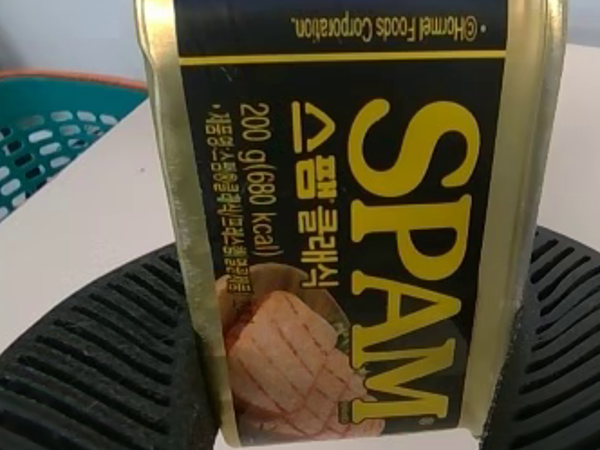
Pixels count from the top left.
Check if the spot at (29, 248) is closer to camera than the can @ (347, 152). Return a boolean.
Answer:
false
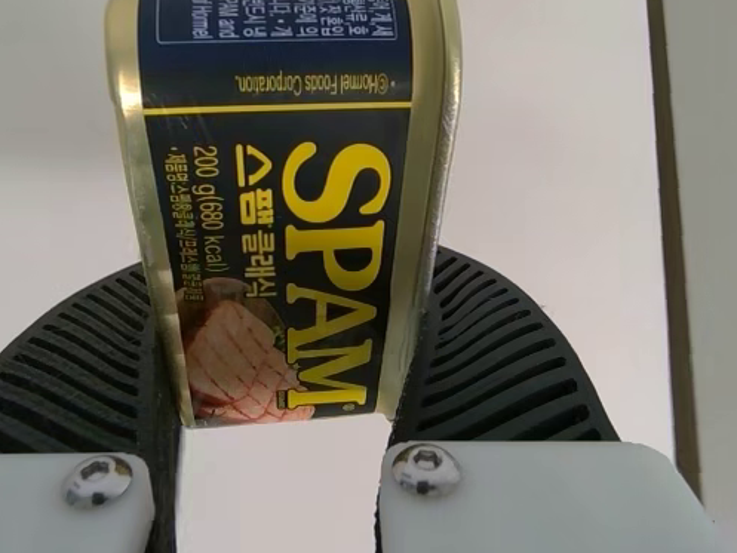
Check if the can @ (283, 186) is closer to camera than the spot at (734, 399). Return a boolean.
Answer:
true
